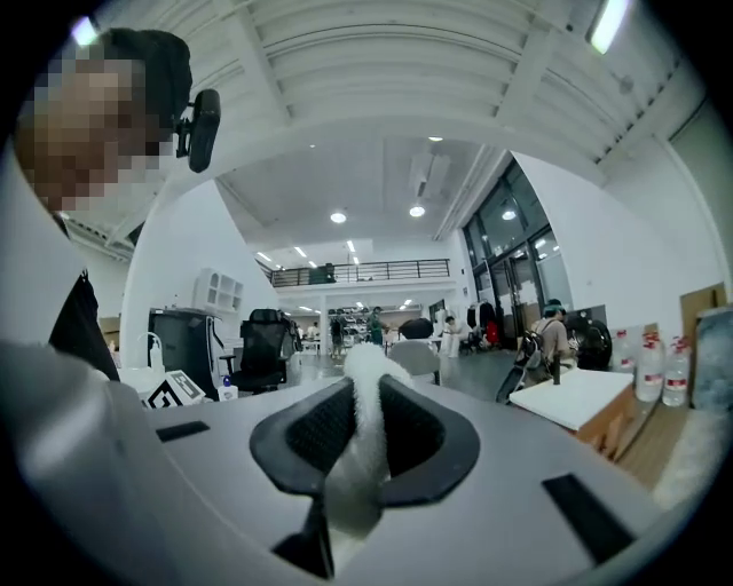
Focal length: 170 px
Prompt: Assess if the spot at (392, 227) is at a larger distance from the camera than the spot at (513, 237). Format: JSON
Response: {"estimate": true}

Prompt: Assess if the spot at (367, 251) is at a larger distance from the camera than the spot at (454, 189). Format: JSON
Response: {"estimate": true}

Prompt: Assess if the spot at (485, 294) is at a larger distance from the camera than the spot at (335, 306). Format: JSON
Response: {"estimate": false}

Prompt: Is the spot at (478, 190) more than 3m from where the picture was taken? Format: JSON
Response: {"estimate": true}

